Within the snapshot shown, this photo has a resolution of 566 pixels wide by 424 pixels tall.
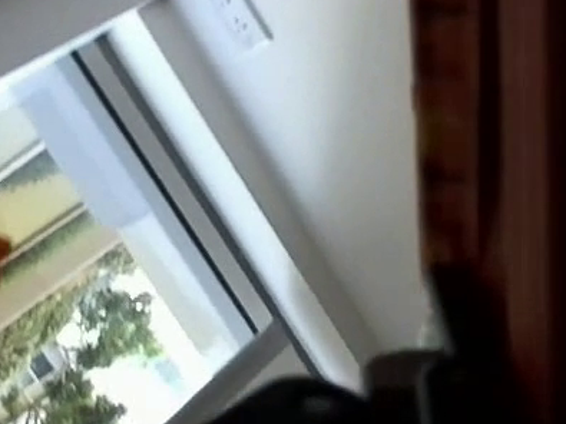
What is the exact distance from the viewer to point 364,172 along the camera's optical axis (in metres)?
1.375

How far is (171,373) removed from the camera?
161.1cm

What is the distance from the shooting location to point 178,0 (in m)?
1.438

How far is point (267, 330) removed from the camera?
58.81 inches

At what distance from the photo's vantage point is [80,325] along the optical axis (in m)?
1.540

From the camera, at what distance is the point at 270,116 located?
1437 millimetres

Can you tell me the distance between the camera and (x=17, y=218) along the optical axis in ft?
5.082

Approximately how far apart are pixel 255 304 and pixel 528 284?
4.694 feet

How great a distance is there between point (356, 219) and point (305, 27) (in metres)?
0.278

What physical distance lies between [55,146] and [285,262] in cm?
41.4

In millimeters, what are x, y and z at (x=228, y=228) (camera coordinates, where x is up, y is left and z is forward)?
(-24, 79, 1528)

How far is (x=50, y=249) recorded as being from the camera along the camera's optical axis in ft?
5.123

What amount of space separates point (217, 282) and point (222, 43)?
35.7 centimetres

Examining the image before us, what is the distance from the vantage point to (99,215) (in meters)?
1.624

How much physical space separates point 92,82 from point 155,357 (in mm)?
425

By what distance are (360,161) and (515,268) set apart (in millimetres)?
1263

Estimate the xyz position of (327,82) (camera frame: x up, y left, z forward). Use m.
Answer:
(0.165, -0.057, 1.337)

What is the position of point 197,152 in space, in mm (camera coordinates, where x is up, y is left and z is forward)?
(84, 122, 1489)
